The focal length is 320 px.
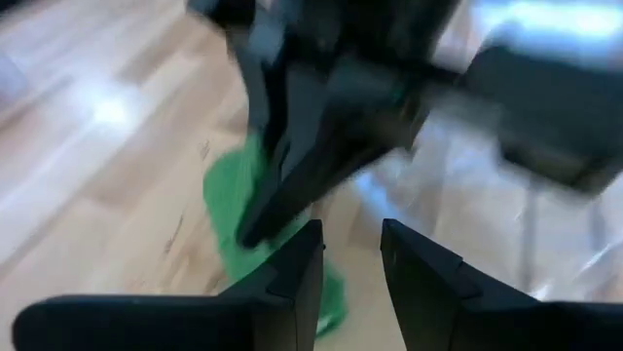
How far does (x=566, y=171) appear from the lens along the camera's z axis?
7.6cm

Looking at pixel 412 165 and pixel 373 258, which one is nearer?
pixel 373 258

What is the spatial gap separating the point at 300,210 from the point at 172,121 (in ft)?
0.525

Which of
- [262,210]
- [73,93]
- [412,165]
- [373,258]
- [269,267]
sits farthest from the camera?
[73,93]

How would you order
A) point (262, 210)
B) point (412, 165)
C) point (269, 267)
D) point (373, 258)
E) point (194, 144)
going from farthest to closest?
point (194, 144)
point (412, 165)
point (373, 258)
point (262, 210)
point (269, 267)

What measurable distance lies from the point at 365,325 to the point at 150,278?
0.118 meters

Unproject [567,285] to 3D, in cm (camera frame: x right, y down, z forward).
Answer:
(12.3, 5.2, 15.2)

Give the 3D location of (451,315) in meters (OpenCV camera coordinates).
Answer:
(0.025, 0.025, 0.058)

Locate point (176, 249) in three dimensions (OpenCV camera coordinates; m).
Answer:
(-0.080, 0.041, 0.181)

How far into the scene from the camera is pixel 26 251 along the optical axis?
0.616 ft

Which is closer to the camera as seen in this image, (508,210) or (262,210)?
(262,210)

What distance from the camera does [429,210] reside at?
0.598 ft

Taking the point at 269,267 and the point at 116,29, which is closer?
the point at 269,267

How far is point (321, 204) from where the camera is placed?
191 mm

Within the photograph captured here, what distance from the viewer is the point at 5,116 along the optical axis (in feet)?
0.879

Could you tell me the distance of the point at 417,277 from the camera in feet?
0.237

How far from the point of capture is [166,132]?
24.1 centimetres

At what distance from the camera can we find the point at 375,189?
0.194 meters

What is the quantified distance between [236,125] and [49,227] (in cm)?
13.6

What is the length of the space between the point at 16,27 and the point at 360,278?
1.586 feet

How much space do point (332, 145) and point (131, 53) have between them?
295 millimetres

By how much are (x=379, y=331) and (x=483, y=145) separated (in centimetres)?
13.9

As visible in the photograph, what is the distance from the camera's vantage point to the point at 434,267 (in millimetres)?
68
